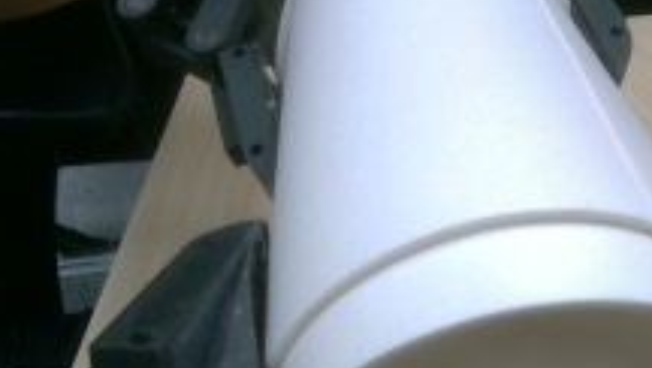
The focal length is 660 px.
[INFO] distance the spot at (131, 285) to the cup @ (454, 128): 9 in.
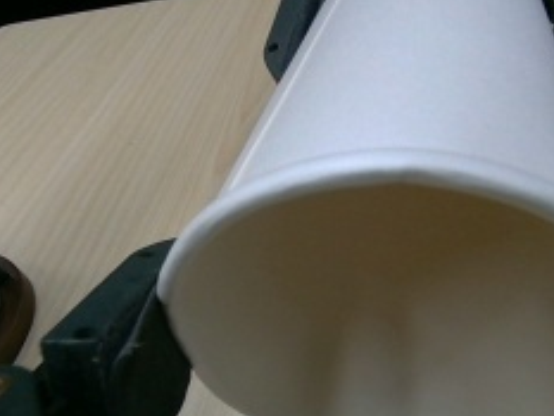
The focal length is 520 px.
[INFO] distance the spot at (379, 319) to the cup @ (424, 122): 2 in.
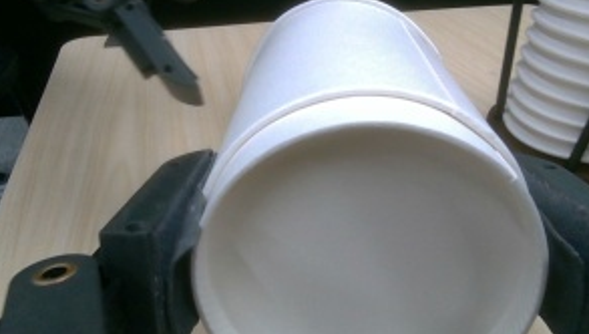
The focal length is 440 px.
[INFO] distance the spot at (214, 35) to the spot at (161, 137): 8 in.
